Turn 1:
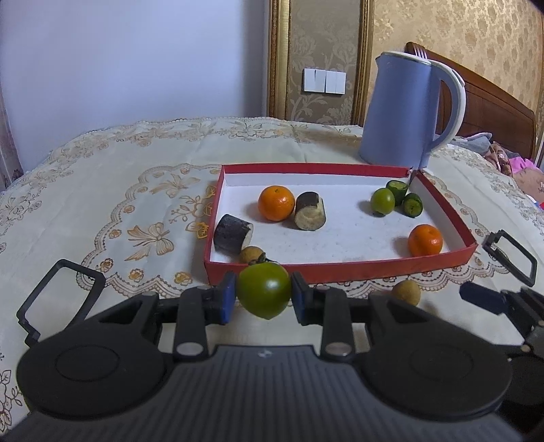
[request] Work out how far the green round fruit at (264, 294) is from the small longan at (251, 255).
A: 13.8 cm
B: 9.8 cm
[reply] B
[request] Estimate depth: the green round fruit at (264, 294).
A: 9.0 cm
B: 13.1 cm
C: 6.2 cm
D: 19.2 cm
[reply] B
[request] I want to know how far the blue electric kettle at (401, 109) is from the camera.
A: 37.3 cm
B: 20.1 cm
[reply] A
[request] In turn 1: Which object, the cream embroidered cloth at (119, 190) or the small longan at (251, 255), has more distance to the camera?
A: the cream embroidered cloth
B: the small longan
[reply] A
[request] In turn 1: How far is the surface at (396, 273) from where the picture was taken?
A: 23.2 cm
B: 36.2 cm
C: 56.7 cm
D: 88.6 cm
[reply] A
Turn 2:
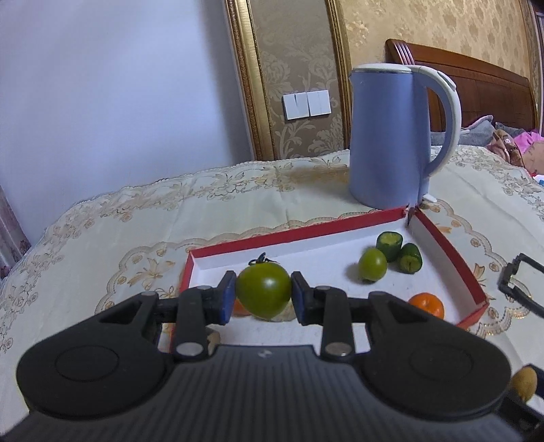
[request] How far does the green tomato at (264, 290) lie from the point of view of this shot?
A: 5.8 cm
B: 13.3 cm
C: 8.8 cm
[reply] B
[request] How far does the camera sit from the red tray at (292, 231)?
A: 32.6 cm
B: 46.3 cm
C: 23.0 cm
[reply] A
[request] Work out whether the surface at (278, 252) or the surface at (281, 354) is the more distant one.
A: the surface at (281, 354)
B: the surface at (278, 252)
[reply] B
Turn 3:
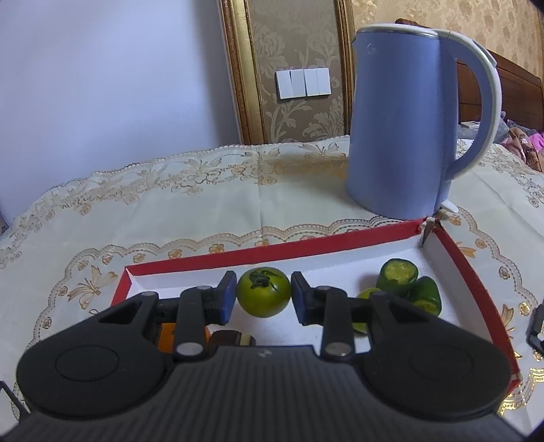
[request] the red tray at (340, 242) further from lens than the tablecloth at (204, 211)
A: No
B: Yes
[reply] A
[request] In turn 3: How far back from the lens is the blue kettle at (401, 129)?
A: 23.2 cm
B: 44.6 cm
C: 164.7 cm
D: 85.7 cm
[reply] A
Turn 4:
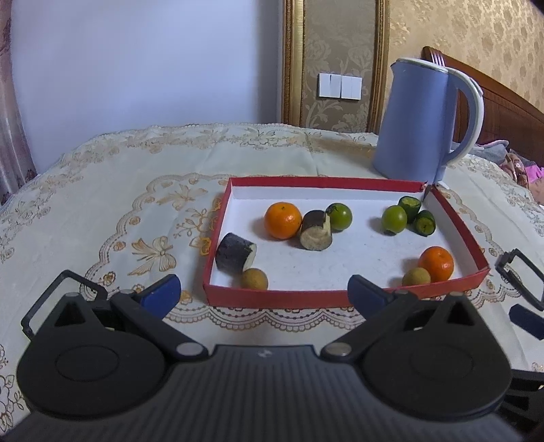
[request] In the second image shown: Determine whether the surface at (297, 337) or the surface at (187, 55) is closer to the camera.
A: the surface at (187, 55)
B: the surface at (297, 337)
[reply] B
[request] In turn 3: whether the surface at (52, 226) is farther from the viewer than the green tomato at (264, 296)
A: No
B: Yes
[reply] B
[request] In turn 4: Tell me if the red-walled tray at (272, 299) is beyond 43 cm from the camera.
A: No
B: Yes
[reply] A
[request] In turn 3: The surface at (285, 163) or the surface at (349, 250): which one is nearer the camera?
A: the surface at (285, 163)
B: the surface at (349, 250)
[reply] B
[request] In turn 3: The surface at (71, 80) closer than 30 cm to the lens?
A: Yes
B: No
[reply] B
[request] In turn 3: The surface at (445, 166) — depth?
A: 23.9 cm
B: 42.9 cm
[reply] A
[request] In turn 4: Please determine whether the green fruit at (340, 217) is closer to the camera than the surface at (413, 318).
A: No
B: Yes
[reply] A
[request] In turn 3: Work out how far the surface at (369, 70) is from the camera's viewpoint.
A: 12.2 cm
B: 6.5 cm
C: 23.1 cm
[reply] C
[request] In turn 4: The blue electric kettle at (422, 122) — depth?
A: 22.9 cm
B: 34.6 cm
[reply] B
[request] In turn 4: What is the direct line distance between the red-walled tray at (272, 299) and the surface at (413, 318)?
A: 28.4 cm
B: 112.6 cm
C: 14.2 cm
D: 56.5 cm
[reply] C
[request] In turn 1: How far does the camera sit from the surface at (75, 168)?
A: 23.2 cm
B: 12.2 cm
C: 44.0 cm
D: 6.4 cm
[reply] C
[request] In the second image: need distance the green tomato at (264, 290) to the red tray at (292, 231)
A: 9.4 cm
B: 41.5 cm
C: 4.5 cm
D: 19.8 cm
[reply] D
